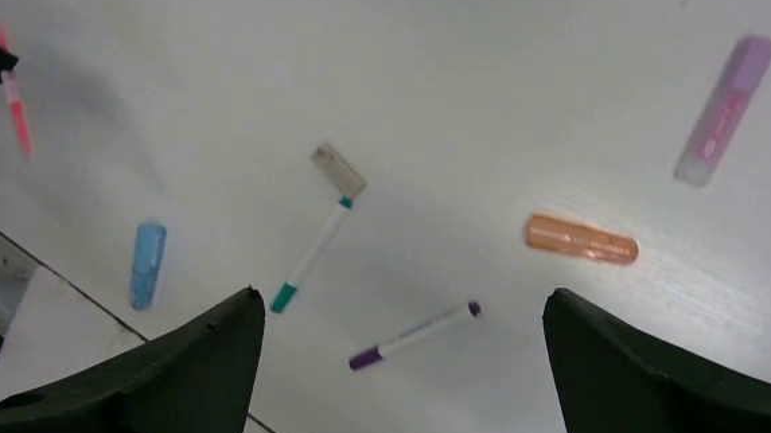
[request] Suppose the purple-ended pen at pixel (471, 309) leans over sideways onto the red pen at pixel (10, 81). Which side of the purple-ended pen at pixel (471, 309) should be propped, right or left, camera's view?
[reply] left
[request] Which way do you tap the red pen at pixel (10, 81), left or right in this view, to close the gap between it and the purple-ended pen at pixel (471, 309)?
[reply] right
